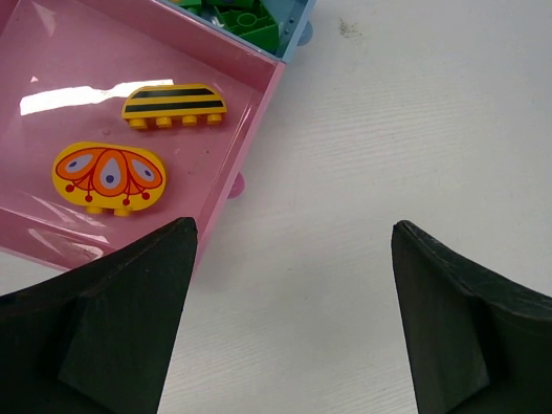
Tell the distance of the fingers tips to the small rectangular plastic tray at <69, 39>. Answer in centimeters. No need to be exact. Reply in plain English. Straight-line range from the fingertips to the small rectangular plastic tray at <69, 39>: 22 centimeters.
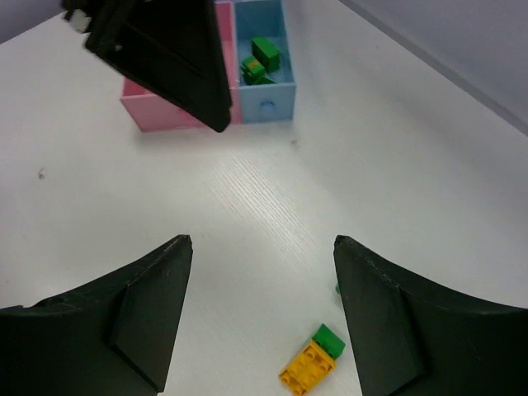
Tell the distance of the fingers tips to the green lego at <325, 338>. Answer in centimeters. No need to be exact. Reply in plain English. Straight-line range from the fingertips to the green lego at <325, 338>: 22 centimeters.
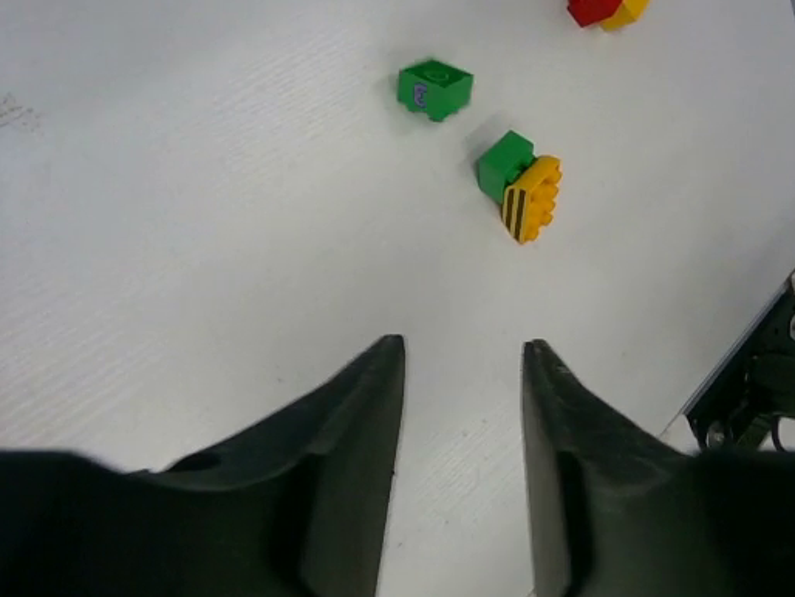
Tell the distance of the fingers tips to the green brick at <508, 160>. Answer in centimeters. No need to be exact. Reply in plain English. Straight-line range from the fingertips to the green brick at <508, 160>: 24 centimeters.
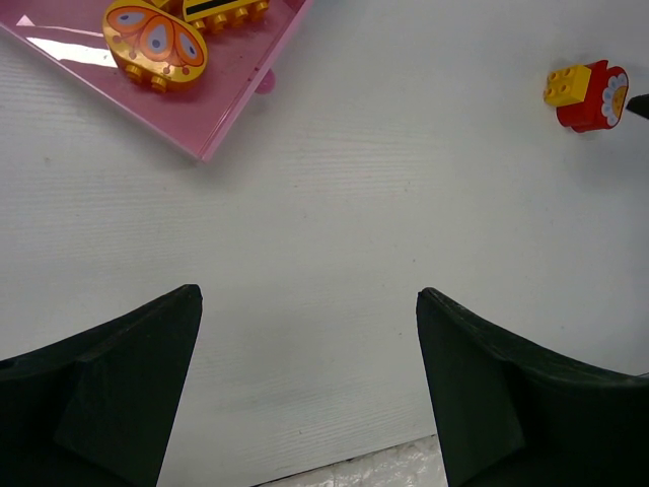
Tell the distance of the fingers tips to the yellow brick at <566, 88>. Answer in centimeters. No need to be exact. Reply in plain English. Straight-line range from the fingertips to the yellow brick at <566, 88>: 38 centimeters.
